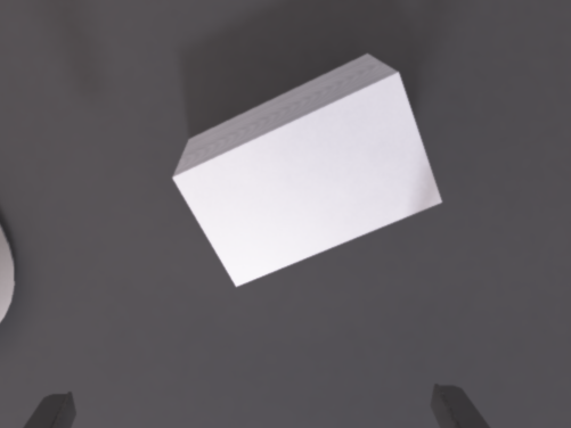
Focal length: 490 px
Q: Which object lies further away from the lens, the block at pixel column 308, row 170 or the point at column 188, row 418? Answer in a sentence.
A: Ranking the block at pixel column 308, row 170 and the point at column 188, row 418 by depth, the farther comes out as the point at column 188, row 418.
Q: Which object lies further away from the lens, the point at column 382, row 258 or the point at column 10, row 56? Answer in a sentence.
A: Ranking the point at column 382, row 258 and the point at column 10, row 56 by depth, the farther comes out as the point at column 382, row 258.
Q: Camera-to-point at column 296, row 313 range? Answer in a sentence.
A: The depth of the point at column 296, row 313 is 0.180 metres.
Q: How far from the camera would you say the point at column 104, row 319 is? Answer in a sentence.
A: The point at column 104, row 319 appears at a camera distance of 0.176 metres.
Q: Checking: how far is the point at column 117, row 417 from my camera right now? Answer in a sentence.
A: The estimated depth of the point at column 117, row 417 from the camera is 0.196 metres.
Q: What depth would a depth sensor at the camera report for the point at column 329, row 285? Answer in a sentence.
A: From the lens, the point at column 329, row 285 is about 0.175 metres away.
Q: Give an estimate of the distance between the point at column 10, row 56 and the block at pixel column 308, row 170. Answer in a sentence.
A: The distance separating the point at column 10, row 56 and the block at pixel column 308, row 170 is roughly 0.091 metres.
